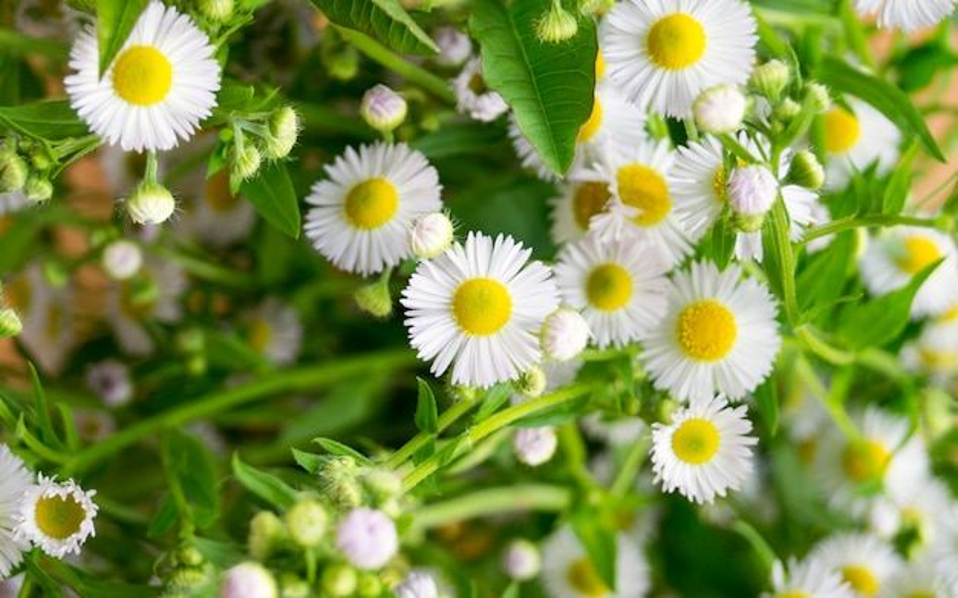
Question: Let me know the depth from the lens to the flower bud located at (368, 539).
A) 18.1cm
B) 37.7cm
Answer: A) 18.1cm

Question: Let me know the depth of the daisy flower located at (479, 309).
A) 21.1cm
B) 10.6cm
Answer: A) 21.1cm

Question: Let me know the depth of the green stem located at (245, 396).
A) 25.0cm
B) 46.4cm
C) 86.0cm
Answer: A) 25.0cm

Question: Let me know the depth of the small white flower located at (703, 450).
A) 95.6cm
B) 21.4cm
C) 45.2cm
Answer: B) 21.4cm

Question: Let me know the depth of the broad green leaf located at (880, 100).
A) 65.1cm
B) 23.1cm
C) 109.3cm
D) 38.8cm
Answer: B) 23.1cm

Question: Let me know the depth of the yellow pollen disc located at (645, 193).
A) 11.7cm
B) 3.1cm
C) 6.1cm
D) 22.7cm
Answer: D) 22.7cm

